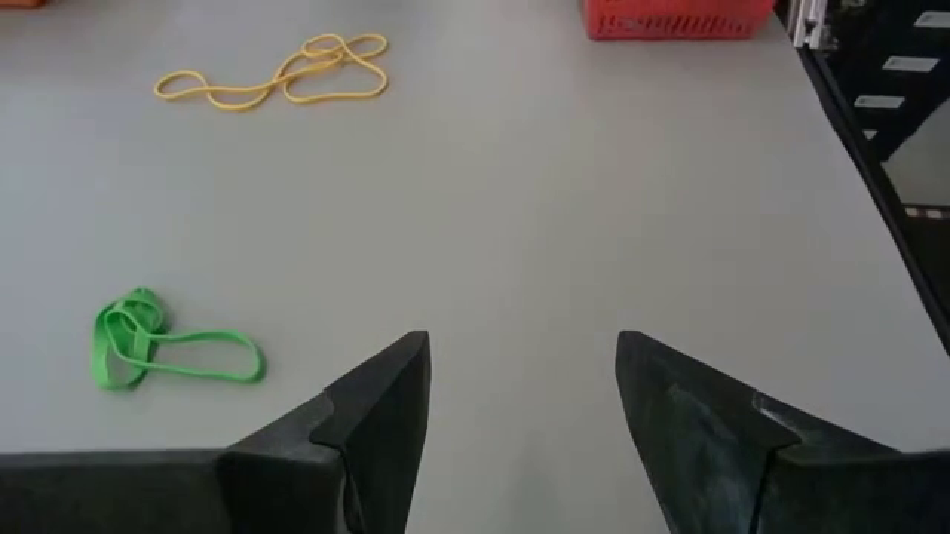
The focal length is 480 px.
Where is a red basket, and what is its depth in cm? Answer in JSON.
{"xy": [736, 22], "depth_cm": 34.5}
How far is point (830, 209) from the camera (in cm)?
26.7
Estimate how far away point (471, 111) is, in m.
0.31
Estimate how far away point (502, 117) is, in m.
0.31
